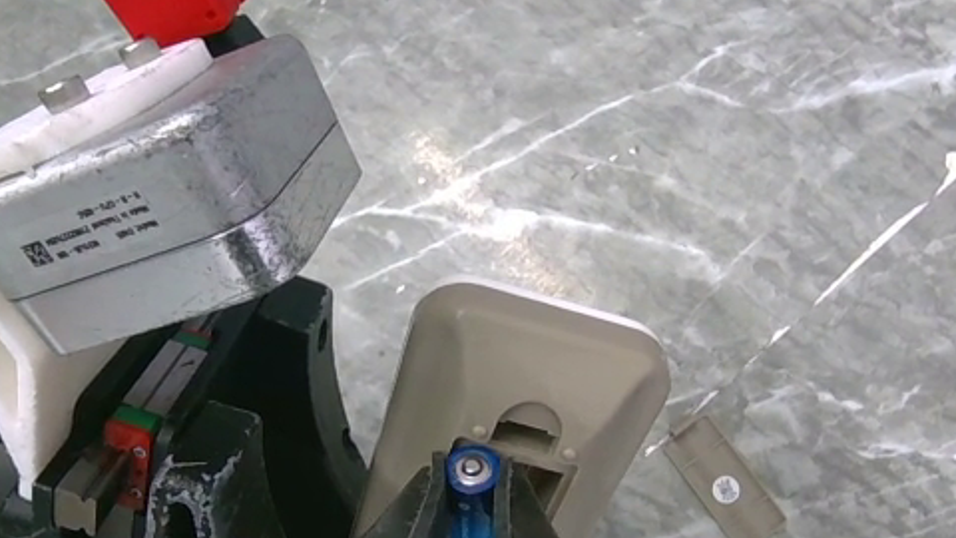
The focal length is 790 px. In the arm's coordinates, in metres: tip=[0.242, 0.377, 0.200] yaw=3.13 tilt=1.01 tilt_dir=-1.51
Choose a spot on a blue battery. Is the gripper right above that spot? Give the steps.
Blue battery: at (471, 507)
Spot straight below the gripper: (470, 485)
Gap right in the picture ~ 0.000 m
Gap up in the picture ~ -0.004 m
Picture right, in the arm's axes = (cos(yaw), sin(yaw)) = (cos(3.13), sin(3.13)) = (-1.000, 0.012)
Picture up, in the arm's axes = (-sin(yaw), cos(yaw)) = (-0.012, -1.000)
Move = gap right * picture right + gap up * picture up = 0.000 * (-1.000, 0.012) + (-0.004) * (-0.012, -1.000) = (0.000, 0.004) m
Target = tip + move = (0.242, 0.377) + (0.000, 0.004) = (0.242, 0.381) m
Length of the move = sqrt(0.000**2 + 0.004**2) = 0.004 m
Lined up (within 0.02 m)? 0.004 < 0.02, so yes
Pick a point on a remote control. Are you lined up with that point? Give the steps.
Remote control: at (534, 377)
Spot straight below the gripper: (470, 485)
Gap right in the picture ~ 0.013 m
Gap up in the picture ~ 0.019 m
Picture right, in the arm's axes = (cos(yaw), sin(yaw)) = (cos(3.13), sin(3.13)) = (-1.000, 0.012)
Picture up, in the arm's axes = (-sin(yaw), cos(yaw)) = (-0.012, -1.000)
Move = gap right * picture right + gap up * picture up = 0.013 * (-1.000, 0.012) + 0.019 * (-0.012, -1.000) = (-0.013, -0.019) m
Target = tip + move = (0.242, 0.377) + (-0.013, -0.019) = (0.229, 0.358) m
Length of the move = sqrt((-0.013)**2 + (-0.019)**2) = 0.023 m
Lined up (within 0.02 m)? 0.023 >= 0.02, so no
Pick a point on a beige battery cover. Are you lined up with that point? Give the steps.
Beige battery cover: at (723, 487)
Spot straight below the gripper: (470, 485)
Gap right in the picture ~ 0.075 m
Gap up in the picture ~ 0.000 m
Picture right, in the arm's axes = (cos(yaw), sin(yaw)) = (cos(3.13), sin(3.13)) = (-1.000, 0.012)
Picture up, in the arm's axes = (-sin(yaw), cos(yaw)) = (-0.012, -1.000)
Move = gap right * picture right + gap up * picture up = 0.075 * (-1.000, 0.012) + 0.000 * (-0.012, -1.000) = (-0.075, 0.001) m
Target = tip + move = (0.242, 0.377) + (-0.075, 0.001) = (0.167, 0.378) m
Length of the move = sqrt((-0.075)**2 + 0.001**2) = 0.075 m
Lined up (within 0.02 m)? 0.075 >= 0.02, so no
